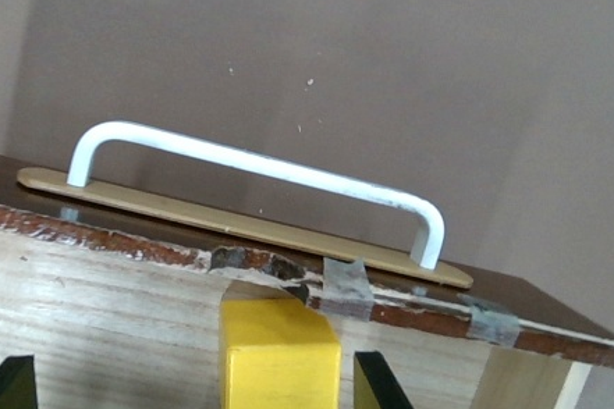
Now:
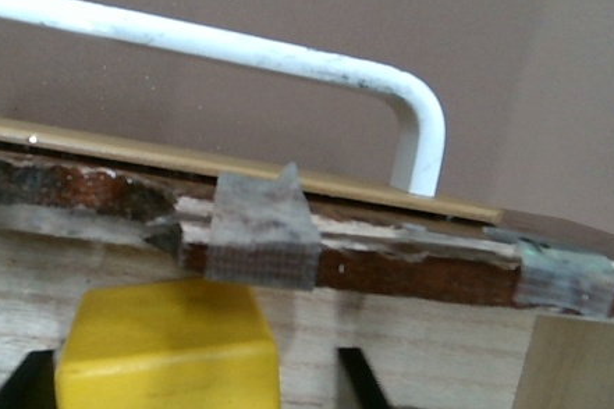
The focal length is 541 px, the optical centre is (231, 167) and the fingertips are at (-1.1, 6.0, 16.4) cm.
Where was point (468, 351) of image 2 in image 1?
[449, 356]
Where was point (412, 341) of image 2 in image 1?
[414, 347]
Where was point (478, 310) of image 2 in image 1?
[449, 338]
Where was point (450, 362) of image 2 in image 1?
[437, 362]
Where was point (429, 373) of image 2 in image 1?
[423, 367]
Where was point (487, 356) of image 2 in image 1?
[461, 361]
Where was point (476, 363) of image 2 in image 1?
[454, 364]
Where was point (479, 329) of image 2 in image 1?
[457, 343]
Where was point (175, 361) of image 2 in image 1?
[288, 349]
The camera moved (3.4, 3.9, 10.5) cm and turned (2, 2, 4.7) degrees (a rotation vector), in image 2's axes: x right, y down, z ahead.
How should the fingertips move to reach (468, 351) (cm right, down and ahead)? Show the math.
Match in image 1: (449, 356)
Lens distortion: small
With the camera's turn undone = (449, 356) rotated by (-2, -2, -4.7) degrees = (445, 357)
Disparity in x = 445 - 468 = -23 px
Pixels from centre = 445 - 231 = 214 px
Depth = (focal length · move right - pixels from centre · move ahead) / disparity = (541 · 3.4 - 214 · 10.5) / (-23) = (1839.4 - 2247) / (-23) = -407.6 / (-23) = 17.7 cm
Right of the camera = (x - centre x) · depth / focal length = (468 - 231) · 17.7 / 541 = 7.8 cm
Down from the camera = (y - centre y) · depth / focal length = (351 - 167) · 17.7 / 541 = 6.0 cm
Offset = (right, down, depth) - fingertips = (7.8, 6.0, 17.7) - (-1.1, 6.0, 16.4) = (8.9, 0.0, 1.3) cm
Is that point where the fingertips would close? no
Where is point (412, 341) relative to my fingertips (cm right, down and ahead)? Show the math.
Match in image 1: (414, 347)
Lens distortion: small
With the camera's turn undone = (414, 347) rotated by (-2, -2, -4.7) degrees = (410, 351)
Disparity in y = 351 - 341 = 10 px
Pixels from centre = 351 - 167 = 184 px
Depth = (focal length · move down - pixels from centre · move ahead) / disparity = (541 · 3.9 - 184 · 10.5) / 10 = (2109.9 - 1932) / 10 = 177.9 / 10 = 17.8 cm
Right of the camera = (x - centre x) · depth / focal length = (412 - 231) · 17.8 / 541 = 6.0 cm
Down from the camera = (y - centre y) · depth / focal length = (341 - 167) · 17.8 / 541 = 5.7 cm
Offset = (right, down, depth) - fingertips = (6.0, 5.7, 17.8) - (-1.1, 6.0, 16.4) = (7.1, -0.3, 1.4) cm
Is that point where the fingertips would close? no
